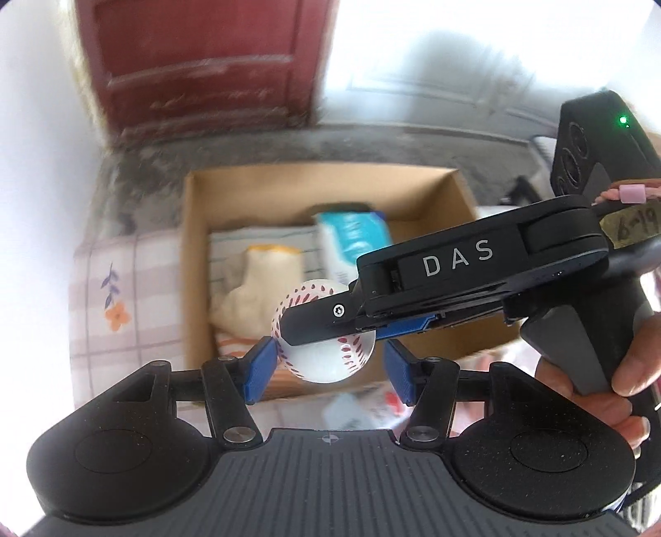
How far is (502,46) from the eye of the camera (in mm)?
877

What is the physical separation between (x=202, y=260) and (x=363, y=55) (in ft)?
3.207

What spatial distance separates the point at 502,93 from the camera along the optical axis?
1.126 m

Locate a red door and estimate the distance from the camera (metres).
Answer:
(198, 62), 0.755 metres

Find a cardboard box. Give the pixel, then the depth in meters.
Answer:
(190, 248), 0.291 meters

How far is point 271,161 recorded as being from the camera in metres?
1.047

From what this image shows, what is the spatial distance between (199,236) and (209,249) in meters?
0.038

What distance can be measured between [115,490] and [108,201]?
115.1cm

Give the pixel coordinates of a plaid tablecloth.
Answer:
[116,298]

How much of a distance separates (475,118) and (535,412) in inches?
61.95

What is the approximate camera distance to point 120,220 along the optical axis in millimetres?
840

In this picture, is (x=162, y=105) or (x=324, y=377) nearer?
(x=324, y=377)

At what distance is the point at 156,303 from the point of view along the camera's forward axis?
0.331 meters

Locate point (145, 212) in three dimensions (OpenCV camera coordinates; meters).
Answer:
(-0.617, -0.203, 0.871)

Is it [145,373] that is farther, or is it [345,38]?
[345,38]

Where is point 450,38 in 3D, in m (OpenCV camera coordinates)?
(0.440, -0.885, 0.852)

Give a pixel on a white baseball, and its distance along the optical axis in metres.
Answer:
[331, 364], 0.144 metres

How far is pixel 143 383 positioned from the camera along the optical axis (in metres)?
0.077

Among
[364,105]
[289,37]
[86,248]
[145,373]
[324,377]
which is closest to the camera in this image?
[145,373]

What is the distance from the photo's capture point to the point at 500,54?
92.0 cm

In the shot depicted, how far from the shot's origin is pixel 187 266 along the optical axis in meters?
0.277
